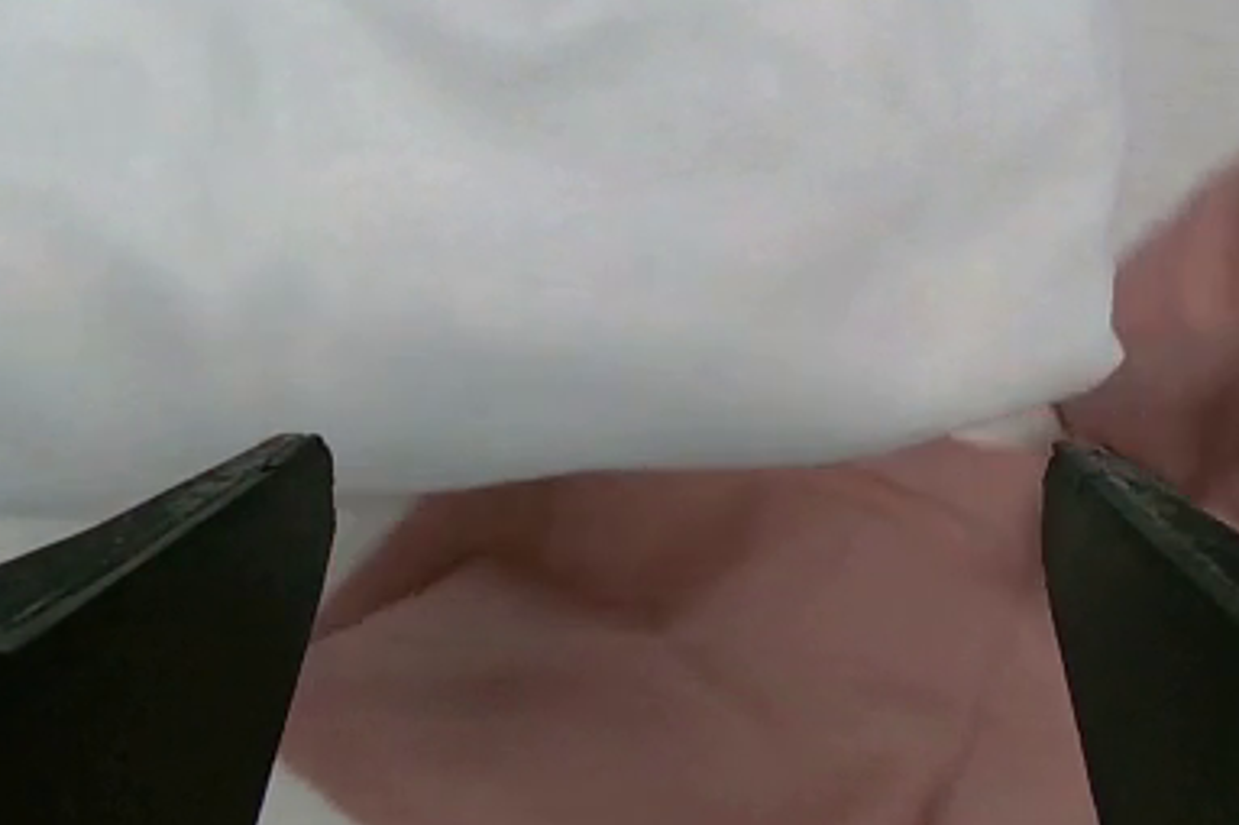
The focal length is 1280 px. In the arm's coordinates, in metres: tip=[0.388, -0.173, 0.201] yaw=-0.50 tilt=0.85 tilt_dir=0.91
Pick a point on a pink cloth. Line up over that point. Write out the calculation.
Pink cloth: at (710, 742)
Where the gripper would land: (619, 399)
Offset right in the picture ≈ 0.033 m
Offset up in the picture ≈ -0.103 m
Picture right, in the arm's axes = (cos(yaw), sin(yaw)) = (cos(-0.50), sin(-0.50)) = (0.878, -0.479)
Picture up, in the arm's axes = (-sin(yaw), cos(yaw)) = (0.479, 0.878)
Move = offset right · picture right + offset up · picture up = 0.033 · (0.878, -0.479) + (-0.103) · (0.479, 0.878) = (-0.020, -0.106) m
Target = tip + move = (0.388, -0.173) + (-0.020, -0.106) = (0.368, -0.279) m
Length of the move = √((-0.020)² + (-0.106)²) = 0.108 m
Lined up before the move (within 0.02 m)? 0.108 ≥ 0.02, so no
